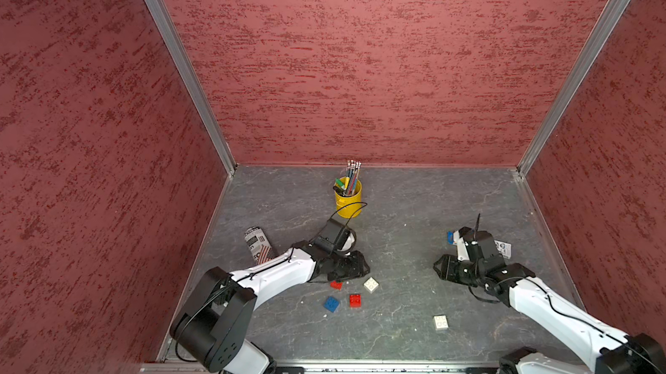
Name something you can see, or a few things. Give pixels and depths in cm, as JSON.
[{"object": "blue small lego brick", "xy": [331, 303], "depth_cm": 87.3}, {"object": "pens bundle in cup", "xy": [346, 187], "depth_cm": 101.8}, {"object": "small striped can", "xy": [260, 247], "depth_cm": 96.2}, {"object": "yellow pen cup", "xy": [349, 207], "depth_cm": 102.1}]
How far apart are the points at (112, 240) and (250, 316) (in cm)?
44.9
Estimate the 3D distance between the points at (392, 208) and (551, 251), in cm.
55.4
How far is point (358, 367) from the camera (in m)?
0.793
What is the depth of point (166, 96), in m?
0.868
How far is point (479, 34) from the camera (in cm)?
86.5
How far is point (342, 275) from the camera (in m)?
0.787
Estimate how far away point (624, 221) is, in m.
0.791
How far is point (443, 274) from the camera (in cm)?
77.4
